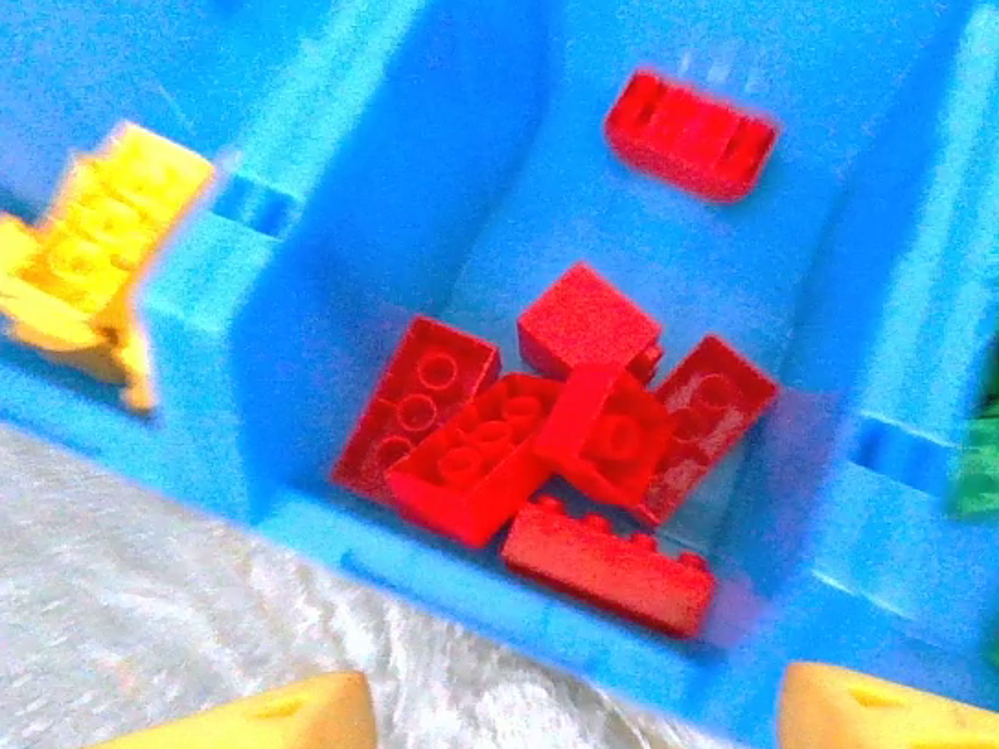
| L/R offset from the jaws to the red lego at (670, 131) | right by 0.039m |
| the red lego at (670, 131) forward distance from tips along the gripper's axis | 0.234m |
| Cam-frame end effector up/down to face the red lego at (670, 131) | up |
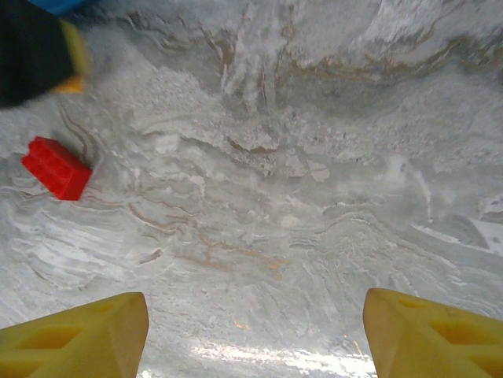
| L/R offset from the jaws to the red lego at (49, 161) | left by 0.181m |
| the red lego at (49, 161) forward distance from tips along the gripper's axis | 0.187m |
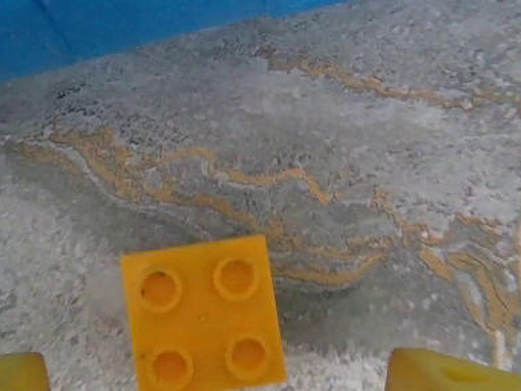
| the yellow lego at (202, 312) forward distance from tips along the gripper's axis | 0.018m |
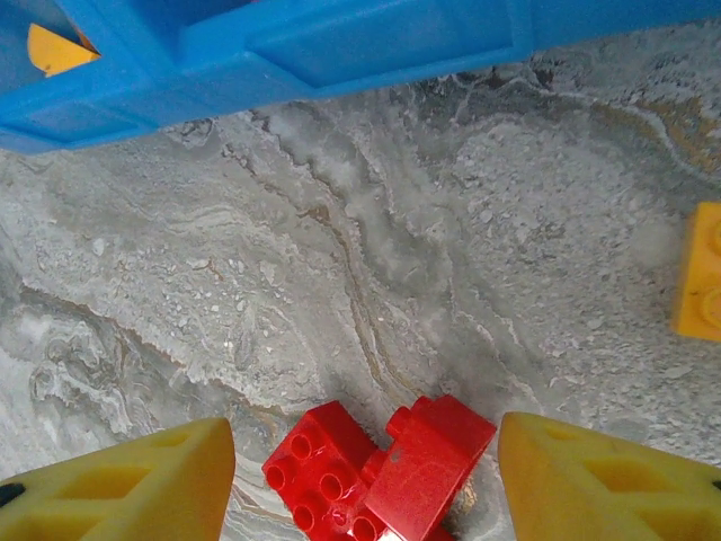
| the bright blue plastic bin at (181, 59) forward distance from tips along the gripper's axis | 0.081m |
